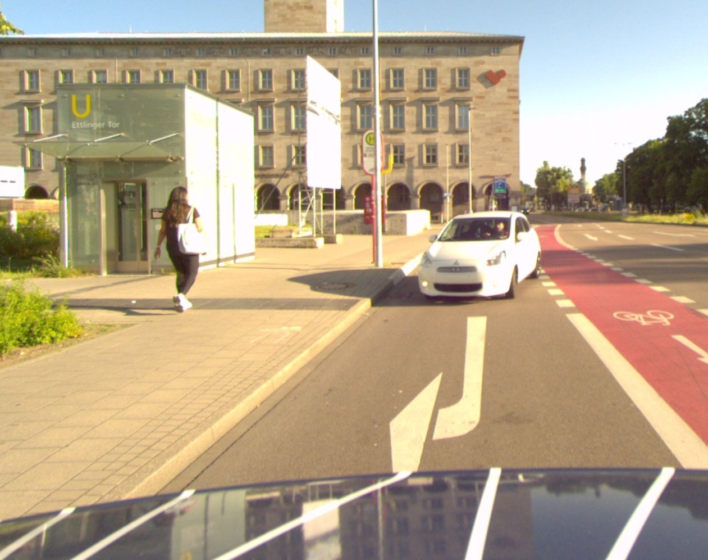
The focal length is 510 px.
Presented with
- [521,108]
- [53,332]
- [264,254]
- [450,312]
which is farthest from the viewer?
[521,108]

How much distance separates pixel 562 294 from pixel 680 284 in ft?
8.25

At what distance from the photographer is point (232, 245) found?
14873 millimetres

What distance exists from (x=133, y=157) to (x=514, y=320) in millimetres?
9386

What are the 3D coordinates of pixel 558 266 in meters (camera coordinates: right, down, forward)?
(5.47, -0.27, 12.94)

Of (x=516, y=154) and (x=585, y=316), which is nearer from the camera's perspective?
(x=585, y=316)

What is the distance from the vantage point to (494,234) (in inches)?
378

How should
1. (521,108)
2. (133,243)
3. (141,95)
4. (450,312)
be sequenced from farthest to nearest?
1. (521,108)
2. (133,243)
3. (141,95)
4. (450,312)

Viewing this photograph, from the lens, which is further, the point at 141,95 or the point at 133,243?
the point at 133,243

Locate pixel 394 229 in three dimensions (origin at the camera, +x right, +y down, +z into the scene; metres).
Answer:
(2.43, -2.74, 28.38)

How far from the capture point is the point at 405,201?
5941 centimetres

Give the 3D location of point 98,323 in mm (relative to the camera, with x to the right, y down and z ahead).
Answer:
(-3332, 528, 8506)

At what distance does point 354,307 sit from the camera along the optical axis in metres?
8.73

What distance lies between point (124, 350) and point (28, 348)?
84 centimetres

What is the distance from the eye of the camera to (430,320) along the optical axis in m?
7.89

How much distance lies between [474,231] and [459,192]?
4934 cm

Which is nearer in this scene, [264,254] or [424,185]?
[264,254]

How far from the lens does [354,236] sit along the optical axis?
28.0 m

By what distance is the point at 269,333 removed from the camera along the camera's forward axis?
7.30 m

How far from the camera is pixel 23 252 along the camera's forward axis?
17.0 metres

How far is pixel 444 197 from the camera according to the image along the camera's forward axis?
58.1 meters

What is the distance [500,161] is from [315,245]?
38722 mm

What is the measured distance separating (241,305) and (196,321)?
120 centimetres
